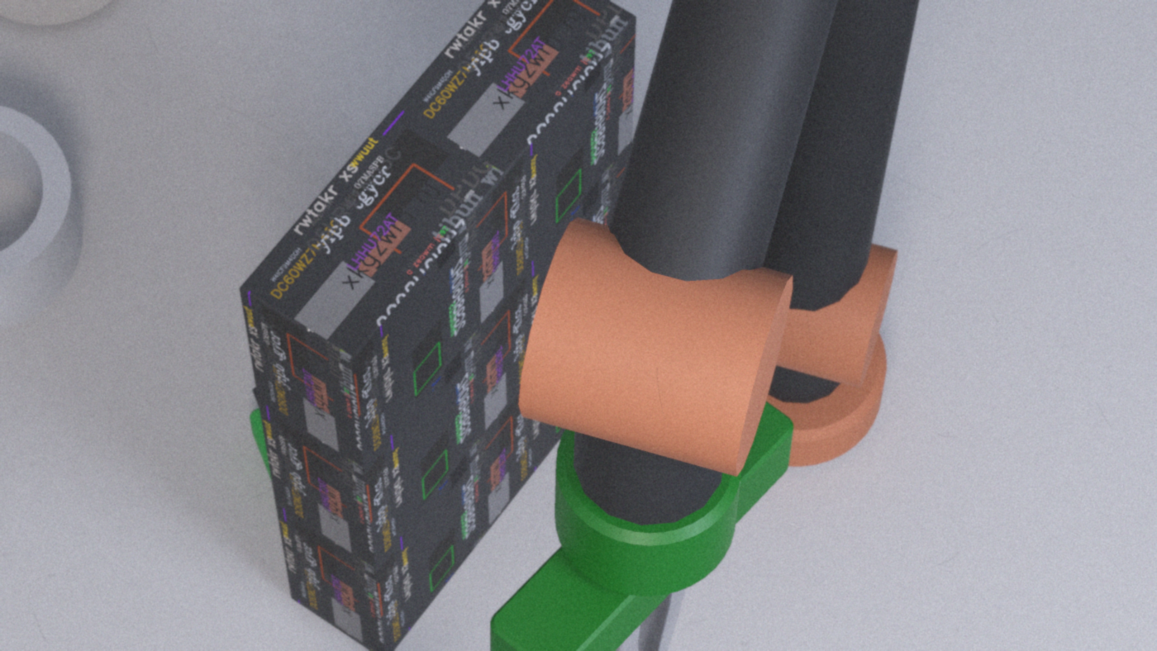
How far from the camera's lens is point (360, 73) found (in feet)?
5.811

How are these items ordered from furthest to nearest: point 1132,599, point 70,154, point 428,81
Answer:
point 70,154 > point 1132,599 > point 428,81

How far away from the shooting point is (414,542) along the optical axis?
5.108ft

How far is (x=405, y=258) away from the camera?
1.373 meters

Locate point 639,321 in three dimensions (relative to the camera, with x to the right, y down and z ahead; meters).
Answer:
(0.019, -0.001, 1.074)

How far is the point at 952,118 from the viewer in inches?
69.31

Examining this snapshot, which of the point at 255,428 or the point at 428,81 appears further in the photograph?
the point at 255,428

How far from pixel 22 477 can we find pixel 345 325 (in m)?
0.359

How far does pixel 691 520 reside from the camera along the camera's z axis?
1151mm

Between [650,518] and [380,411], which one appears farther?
[380,411]

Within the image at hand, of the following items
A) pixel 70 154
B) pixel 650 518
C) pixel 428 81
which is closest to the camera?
pixel 650 518

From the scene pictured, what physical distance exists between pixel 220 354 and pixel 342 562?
0.187 meters

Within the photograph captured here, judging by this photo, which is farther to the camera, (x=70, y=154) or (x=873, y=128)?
(x=70, y=154)

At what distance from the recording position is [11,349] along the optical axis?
1696mm

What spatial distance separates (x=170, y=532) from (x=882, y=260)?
0.360 meters

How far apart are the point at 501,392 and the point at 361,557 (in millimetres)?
96

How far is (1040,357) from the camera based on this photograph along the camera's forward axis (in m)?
1.697

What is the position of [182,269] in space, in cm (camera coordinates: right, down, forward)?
(-19.4, -2.7, 171.7)

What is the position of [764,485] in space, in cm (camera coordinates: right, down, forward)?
(6.5, 5.6, 123.0)

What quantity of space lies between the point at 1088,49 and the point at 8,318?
1.834 ft

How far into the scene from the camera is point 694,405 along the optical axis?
3.523 ft

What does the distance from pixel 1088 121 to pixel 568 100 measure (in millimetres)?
437

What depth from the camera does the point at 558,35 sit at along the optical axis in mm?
1422
